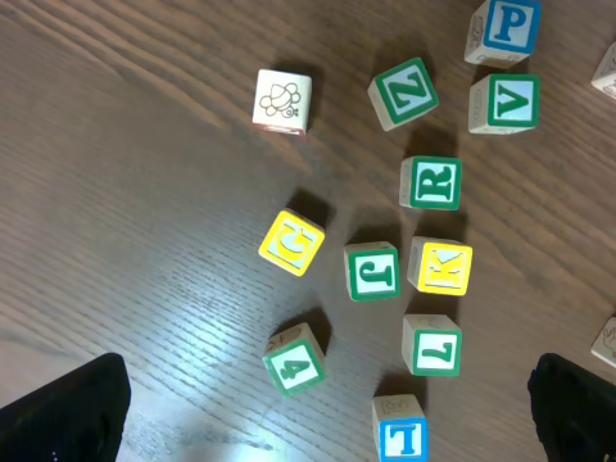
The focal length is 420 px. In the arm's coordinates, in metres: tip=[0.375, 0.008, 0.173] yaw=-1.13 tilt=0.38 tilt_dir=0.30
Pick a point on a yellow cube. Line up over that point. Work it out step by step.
Yellow cube: at (293, 239)
Where the gripper would land: (310, 268)
Gap right in the image ≈ -0.010 m
Gap up in the image ≈ 0.017 m
Image right, in the arm's axes = (cos(yaw), sin(yaw)) = (cos(-1.13), sin(-1.13)) = (0.427, -0.904)
Image up, in the arm's axes = (-sin(yaw), cos(yaw)) = (0.904, 0.427)
Move = gap right * image right + gap up * image up = -0.010 * (0.427, -0.904) + 0.017 * (0.904, 0.427) = (0.011, 0.016) m
Goal = tip + move = (0.375, 0.008) + (0.011, 0.016) = (0.386, 0.024) m
Length of the move = sqrt(0.011^2 + 0.016^2) = 0.019 m
Lined up before moving (within 0.02 m)? 0.019 < 0.02, so yes
